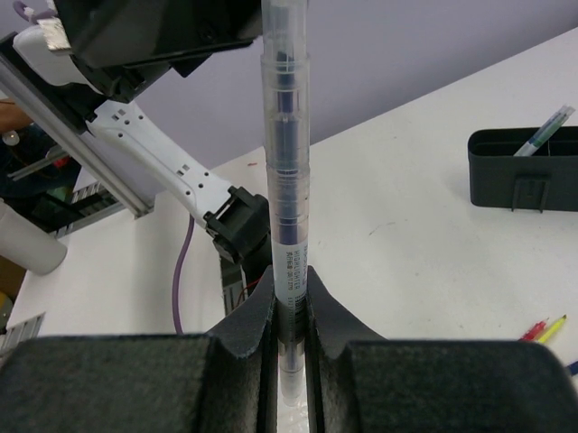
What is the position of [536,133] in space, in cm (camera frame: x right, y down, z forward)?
(29.4, -10.9, 43.0)

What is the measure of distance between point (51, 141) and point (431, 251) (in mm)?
1393

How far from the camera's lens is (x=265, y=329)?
3.37 inches

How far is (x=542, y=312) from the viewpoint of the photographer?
39.3cm

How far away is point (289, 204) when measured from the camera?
8.2 cm

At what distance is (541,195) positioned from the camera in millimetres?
443

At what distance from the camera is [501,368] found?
32mm

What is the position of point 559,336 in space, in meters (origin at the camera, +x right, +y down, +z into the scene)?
(0.280, 0.121, 0.373)

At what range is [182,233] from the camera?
684 mm

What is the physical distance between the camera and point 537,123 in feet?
1.822

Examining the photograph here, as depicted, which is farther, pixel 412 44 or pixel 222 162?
pixel 222 162

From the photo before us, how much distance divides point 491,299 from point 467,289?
0.095ft

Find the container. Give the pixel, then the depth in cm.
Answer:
(524, 171), 42.4 cm

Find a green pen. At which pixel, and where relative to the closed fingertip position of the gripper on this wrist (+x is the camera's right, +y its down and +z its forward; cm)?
[542,131], offset (29.2, -12.5, 26.5)

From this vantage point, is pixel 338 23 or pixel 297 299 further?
pixel 338 23

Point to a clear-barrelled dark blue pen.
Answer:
(286,135)

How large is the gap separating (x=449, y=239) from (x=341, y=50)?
394mm

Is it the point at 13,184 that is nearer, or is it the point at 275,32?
the point at 275,32

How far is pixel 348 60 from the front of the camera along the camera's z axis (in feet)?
2.167

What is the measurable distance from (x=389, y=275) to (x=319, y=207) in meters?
0.181
